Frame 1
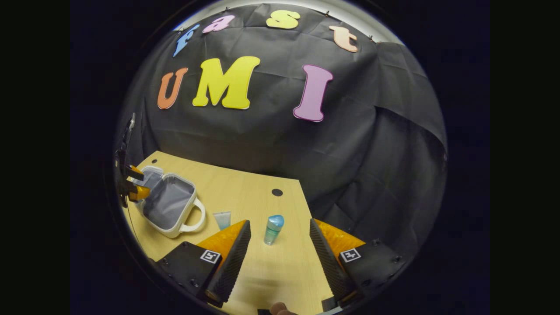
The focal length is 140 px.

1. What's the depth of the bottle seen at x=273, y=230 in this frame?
35.3 centimetres
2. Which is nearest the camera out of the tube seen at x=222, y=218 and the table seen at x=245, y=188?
The tube
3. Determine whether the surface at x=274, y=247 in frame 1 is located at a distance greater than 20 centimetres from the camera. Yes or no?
Yes
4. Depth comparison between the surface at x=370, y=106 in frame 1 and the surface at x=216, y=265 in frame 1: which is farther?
The surface at x=370, y=106 in frame 1
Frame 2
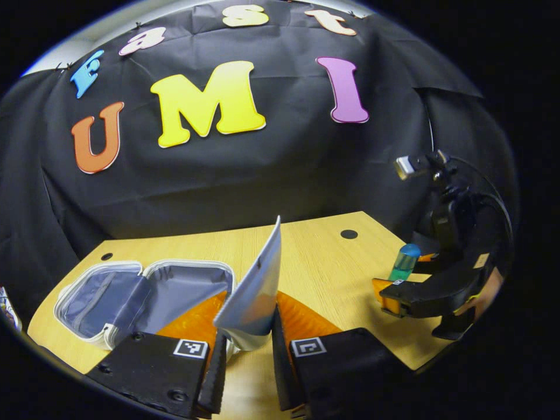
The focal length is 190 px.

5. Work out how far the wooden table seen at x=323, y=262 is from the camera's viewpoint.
41.4 centimetres
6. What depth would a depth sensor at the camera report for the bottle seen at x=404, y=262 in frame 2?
23.0 centimetres
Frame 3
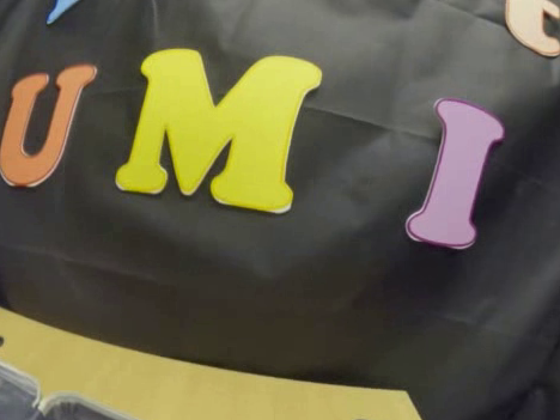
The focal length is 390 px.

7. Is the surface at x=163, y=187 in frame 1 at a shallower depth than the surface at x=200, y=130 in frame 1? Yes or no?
Yes
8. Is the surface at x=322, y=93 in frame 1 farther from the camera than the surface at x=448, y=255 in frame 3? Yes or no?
No
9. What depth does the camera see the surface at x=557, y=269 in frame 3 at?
74.5 centimetres
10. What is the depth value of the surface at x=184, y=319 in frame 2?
8.2 centimetres
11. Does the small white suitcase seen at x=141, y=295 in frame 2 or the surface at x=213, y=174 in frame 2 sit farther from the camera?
The surface at x=213, y=174 in frame 2
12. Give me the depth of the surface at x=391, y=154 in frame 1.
64.1 centimetres
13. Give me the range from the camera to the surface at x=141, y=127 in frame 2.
41.2 centimetres
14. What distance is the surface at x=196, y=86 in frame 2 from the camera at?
39.5 centimetres
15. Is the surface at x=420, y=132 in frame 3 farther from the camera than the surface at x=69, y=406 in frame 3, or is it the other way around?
The surface at x=420, y=132 in frame 3
